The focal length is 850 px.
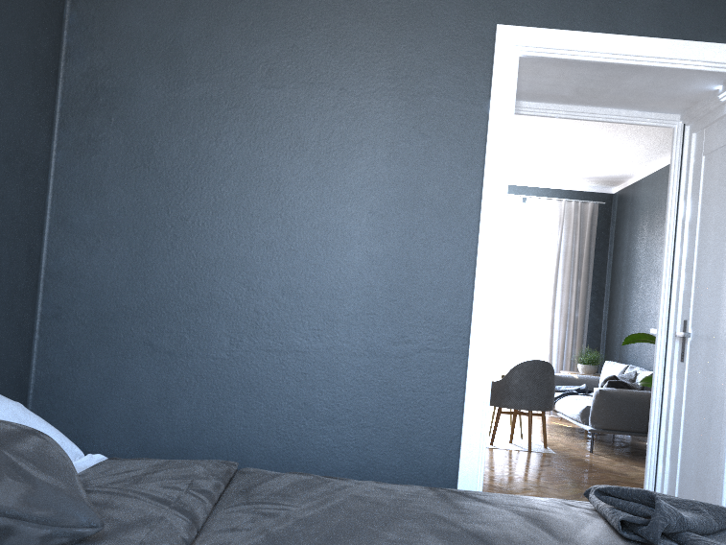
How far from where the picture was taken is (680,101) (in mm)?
4148

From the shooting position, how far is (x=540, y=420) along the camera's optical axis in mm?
10081

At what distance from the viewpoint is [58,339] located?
347cm

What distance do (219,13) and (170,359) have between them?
1424 millimetres

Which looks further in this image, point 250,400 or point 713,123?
point 713,123

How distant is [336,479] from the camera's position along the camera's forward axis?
7.75 feet

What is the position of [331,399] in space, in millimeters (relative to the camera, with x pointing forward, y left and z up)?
(3434, 128, -515)

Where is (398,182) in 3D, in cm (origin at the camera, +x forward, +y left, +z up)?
(348, -14, 36)

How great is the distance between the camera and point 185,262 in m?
3.48

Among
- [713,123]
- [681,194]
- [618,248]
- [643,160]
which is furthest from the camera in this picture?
[618,248]

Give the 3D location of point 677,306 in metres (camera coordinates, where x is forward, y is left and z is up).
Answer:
(4.29, -1.60, -0.17)

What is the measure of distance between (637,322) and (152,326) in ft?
23.9

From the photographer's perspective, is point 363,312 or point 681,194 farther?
point 681,194

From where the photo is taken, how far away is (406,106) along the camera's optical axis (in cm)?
349

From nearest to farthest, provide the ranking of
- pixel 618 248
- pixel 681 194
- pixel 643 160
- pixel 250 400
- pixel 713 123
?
pixel 250 400, pixel 713 123, pixel 681 194, pixel 643 160, pixel 618 248

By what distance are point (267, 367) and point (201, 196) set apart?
2.44 feet

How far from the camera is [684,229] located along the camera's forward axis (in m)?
4.30

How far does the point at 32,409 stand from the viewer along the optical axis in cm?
346

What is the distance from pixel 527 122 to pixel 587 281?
11.6 ft

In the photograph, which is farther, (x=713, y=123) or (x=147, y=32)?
(x=713, y=123)

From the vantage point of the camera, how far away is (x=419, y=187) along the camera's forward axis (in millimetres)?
3473

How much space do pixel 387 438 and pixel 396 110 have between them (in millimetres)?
1335

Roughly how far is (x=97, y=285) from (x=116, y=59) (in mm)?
925
